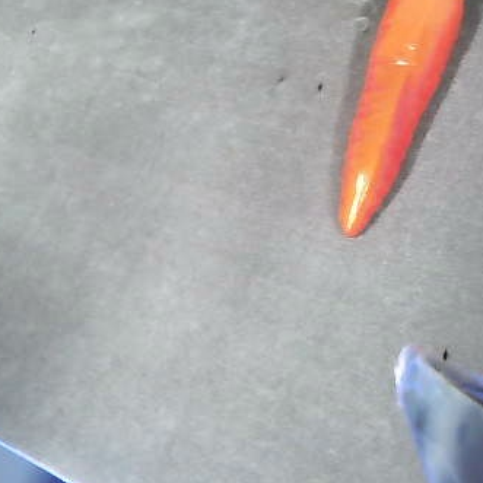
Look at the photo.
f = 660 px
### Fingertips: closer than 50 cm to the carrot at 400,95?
yes

